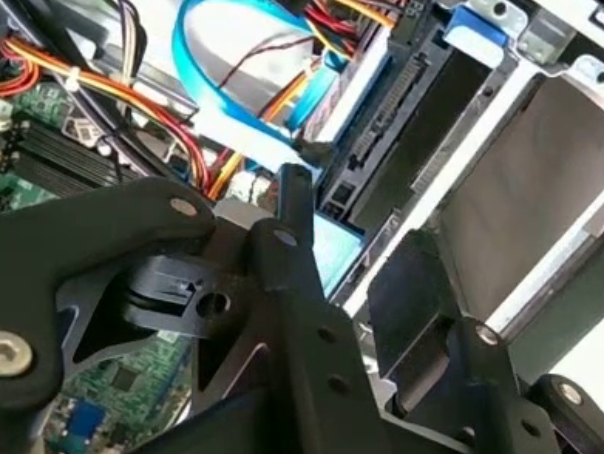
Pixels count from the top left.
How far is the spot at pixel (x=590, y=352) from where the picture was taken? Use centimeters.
Maybe 40.9cm.
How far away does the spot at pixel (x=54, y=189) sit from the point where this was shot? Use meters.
It's roughly 0.352m from the lens.
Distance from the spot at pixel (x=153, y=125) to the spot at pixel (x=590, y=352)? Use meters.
Looks like 0.319m.
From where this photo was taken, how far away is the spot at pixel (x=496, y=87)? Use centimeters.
Close to 18.3cm.
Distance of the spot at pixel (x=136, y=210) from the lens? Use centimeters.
It's about 10.2cm away.
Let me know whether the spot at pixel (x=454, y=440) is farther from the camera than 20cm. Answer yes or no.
no
